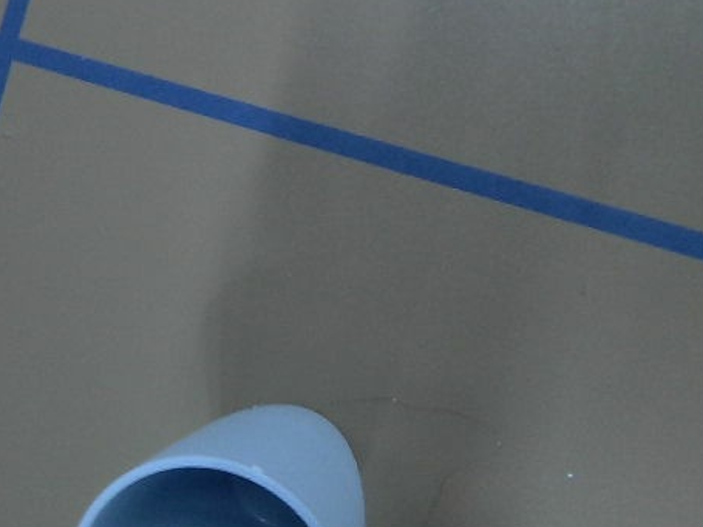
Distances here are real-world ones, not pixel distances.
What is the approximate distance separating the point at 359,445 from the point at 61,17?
20.7 centimetres

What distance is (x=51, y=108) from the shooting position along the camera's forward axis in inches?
11.06

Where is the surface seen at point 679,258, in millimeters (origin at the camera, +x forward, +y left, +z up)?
(257, -115, 2)

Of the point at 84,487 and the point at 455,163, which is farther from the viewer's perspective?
the point at 84,487

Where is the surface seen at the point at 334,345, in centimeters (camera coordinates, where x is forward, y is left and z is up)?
(27.5, 0.7, -3.1)

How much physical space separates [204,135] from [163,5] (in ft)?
0.176

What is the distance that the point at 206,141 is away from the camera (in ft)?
0.899

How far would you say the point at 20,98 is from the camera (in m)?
0.282

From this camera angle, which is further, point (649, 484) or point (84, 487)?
point (84, 487)

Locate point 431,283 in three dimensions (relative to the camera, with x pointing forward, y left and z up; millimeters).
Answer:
(268, -30, -7)

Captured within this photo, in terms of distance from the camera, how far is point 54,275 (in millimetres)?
287

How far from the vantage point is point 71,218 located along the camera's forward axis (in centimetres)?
28.3

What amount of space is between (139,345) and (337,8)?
0.153 metres

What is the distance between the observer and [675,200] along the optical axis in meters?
0.255

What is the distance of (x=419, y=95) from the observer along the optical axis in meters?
0.263

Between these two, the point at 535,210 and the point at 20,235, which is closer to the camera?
the point at 535,210

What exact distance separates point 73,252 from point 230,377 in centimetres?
8.2

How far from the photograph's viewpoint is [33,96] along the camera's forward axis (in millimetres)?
282

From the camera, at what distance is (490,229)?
264 mm

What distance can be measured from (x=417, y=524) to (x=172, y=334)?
4.70 inches

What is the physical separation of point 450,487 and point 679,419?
3.35 inches
